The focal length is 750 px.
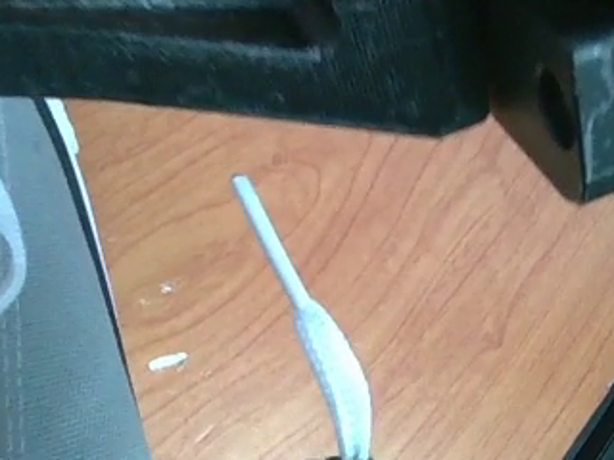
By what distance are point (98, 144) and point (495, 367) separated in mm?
145

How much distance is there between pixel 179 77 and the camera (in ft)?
0.281

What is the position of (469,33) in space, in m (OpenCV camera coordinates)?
(0.017, -0.021, 0.079)

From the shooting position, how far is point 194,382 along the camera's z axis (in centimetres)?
20.2

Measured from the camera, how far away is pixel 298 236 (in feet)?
0.745

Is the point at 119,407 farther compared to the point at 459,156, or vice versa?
the point at 459,156

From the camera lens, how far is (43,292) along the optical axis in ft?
0.497

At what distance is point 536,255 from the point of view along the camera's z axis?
0.886ft

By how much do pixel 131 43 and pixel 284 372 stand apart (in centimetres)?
14.5

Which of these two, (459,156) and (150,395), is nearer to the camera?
(150,395)

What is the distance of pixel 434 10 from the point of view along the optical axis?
0.077 m

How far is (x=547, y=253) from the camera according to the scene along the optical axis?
273 mm

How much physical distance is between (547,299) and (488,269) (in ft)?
0.093

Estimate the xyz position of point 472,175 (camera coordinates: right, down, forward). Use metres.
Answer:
(0.059, -0.019, 0.265)

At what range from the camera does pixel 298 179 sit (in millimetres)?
232

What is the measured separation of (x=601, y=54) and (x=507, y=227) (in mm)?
211

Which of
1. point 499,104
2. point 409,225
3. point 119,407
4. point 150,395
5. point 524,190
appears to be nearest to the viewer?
point 499,104

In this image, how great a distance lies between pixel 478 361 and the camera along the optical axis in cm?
24.7

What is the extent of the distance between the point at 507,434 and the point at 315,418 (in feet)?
0.236

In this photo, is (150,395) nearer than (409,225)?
Yes

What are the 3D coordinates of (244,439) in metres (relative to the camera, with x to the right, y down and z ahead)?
(-0.017, 0.057, 0.205)

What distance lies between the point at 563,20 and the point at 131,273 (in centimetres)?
15.7

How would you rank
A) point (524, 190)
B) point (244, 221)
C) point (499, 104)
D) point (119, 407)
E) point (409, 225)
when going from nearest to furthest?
point (499, 104) < point (119, 407) < point (244, 221) < point (409, 225) < point (524, 190)
